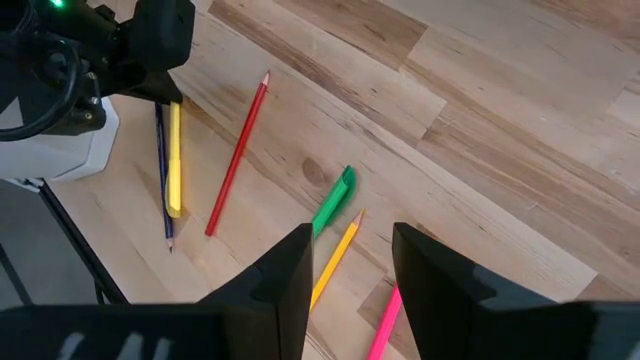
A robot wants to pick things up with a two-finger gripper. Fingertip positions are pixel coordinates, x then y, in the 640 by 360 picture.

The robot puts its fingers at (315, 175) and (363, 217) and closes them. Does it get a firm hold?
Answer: Yes

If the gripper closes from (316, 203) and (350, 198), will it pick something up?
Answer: No

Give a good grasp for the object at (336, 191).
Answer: [[321, 186], [352, 209]]

